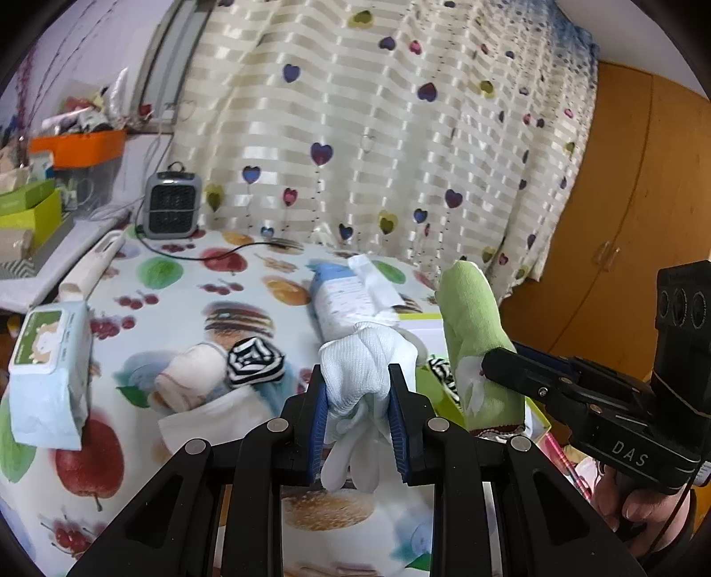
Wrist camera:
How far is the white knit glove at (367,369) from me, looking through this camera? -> 10.8 centimetres.
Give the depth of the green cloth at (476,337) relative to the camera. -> Looks like 14.3 centimetres.
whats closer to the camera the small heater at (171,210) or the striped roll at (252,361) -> the striped roll
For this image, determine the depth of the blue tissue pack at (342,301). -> It's 34.7 centimetres away.
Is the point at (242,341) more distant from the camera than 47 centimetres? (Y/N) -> N.
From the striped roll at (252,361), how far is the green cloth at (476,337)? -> I'd say 19.5 centimetres.
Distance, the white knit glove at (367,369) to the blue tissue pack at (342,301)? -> Roughly 24.2 centimetres.
